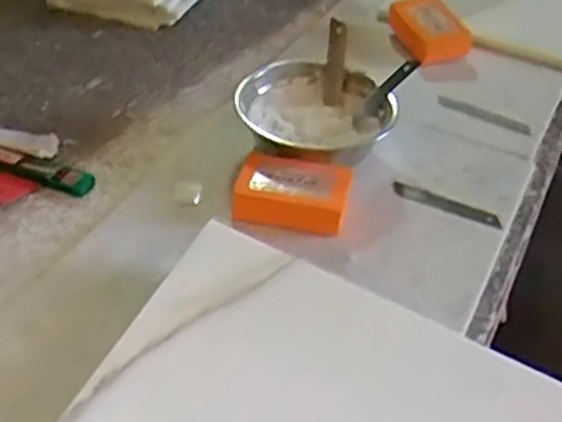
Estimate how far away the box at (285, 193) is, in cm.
65.8
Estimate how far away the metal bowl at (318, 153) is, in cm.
73.2
